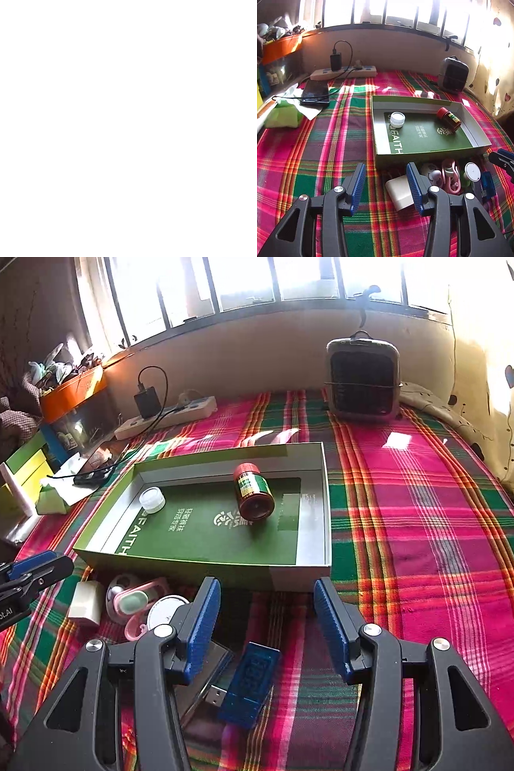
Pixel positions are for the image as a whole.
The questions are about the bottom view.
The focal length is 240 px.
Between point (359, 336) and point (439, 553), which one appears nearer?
point (439, 553)

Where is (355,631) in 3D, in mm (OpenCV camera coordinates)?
(34, 41, 73)

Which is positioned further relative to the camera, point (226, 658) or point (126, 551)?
point (126, 551)

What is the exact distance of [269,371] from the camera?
19.36 inches

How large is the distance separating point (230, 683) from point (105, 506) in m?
0.231

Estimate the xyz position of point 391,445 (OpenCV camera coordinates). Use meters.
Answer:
(0.180, -0.094, 0.284)

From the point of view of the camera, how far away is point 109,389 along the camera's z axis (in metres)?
0.575

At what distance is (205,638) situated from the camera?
0.278ft

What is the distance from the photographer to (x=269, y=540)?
206 mm

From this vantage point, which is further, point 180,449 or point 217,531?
point 180,449

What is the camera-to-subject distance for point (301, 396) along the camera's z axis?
1.536 ft

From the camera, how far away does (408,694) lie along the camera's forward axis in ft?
0.313

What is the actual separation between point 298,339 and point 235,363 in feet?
0.510

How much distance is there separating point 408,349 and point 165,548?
1.930ft

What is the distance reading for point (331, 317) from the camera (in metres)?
0.371

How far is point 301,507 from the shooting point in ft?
0.742

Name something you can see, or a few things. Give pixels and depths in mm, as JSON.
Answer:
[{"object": "blue translucent USB stick", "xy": [253, 679], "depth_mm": 118}, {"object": "small white plastic cap", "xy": [153, 499], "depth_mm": 256}, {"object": "shallow green-lined cardboard tray", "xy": [203, 563], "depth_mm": 158}]

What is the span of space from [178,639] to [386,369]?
383 millimetres
